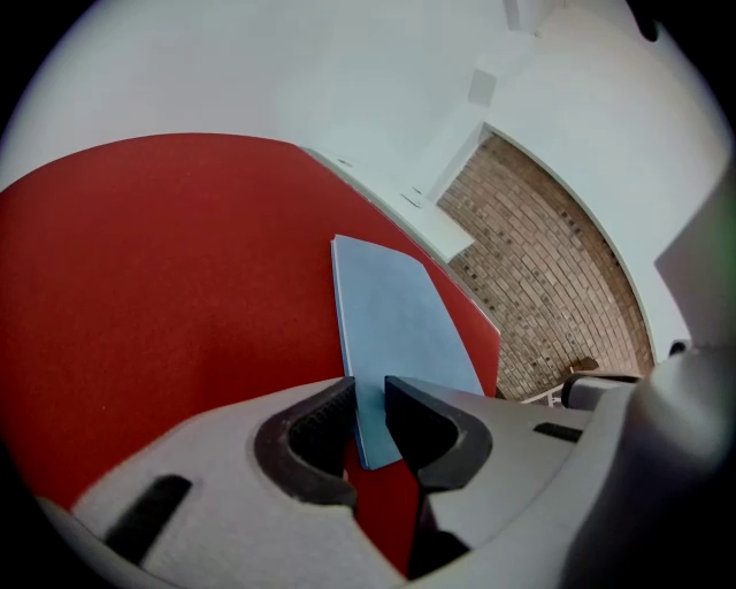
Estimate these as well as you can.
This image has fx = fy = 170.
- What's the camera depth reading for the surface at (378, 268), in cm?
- 17.9cm
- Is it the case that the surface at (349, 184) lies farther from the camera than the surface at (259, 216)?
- yes
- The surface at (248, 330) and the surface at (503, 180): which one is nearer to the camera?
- the surface at (248, 330)
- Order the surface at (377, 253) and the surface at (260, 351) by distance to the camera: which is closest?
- the surface at (260, 351)
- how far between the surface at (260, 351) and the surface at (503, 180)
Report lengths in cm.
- 151.3cm
